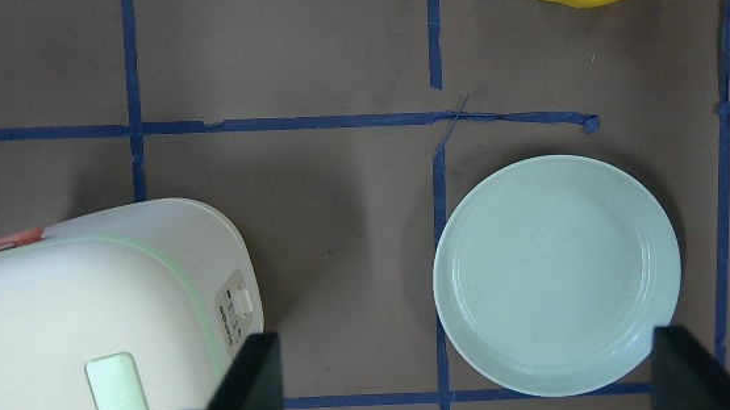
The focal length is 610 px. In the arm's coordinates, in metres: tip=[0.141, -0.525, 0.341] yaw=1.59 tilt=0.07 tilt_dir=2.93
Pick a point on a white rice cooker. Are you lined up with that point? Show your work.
White rice cooker: at (126, 306)
Spot straight below the gripper: (427, 181)
Gap right in the picture ~ -0.165 m
Gap up in the picture ~ -0.041 m
Picture right, in the arm's axes = (cos(yaw), sin(yaw)) = (cos(1.59), sin(1.59)) = (-0.019, 1.000)
Picture up, in the arm's axes = (-sin(yaw), cos(yaw)) = (-1.000, -0.019)
Move = gap right * picture right + gap up * picture up = -0.165 * (-0.019, 1.000) + (-0.041) * (-1.000, -0.019) = (0.044, -0.164) m
Target = tip + move = (0.141, -0.525) + (0.044, -0.164) = (0.185, -0.689) m
Distance to move = sqrt(0.044**2 + (-0.164)**2) = 0.170 m
Lined up (within 0.02 m)? 0.170 >= 0.02, so no
